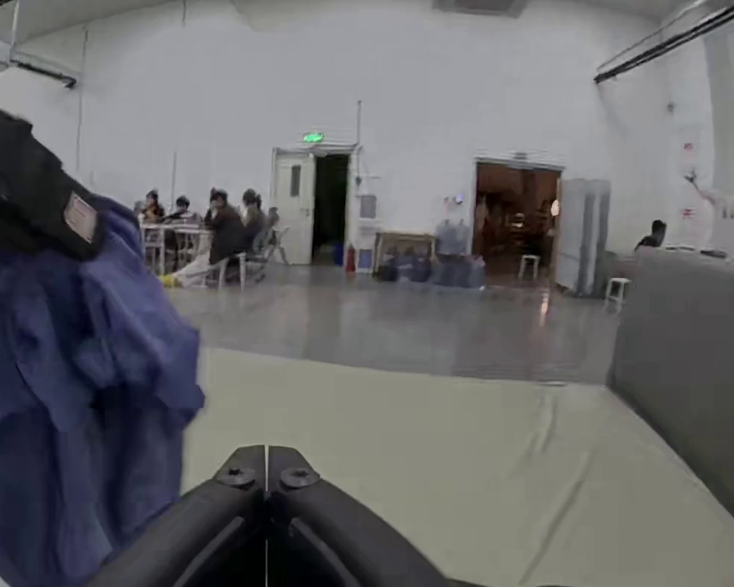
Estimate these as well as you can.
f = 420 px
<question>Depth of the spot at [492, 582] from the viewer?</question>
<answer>23.9 in</answer>
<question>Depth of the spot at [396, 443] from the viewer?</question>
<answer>44.2 in</answer>
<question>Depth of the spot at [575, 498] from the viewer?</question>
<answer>33.5 in</answer>
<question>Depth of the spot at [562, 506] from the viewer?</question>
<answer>32.2 in</answer>
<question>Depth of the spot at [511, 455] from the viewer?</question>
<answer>41.9 in</answer>
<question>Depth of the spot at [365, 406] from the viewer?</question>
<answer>55.9 in</answer>
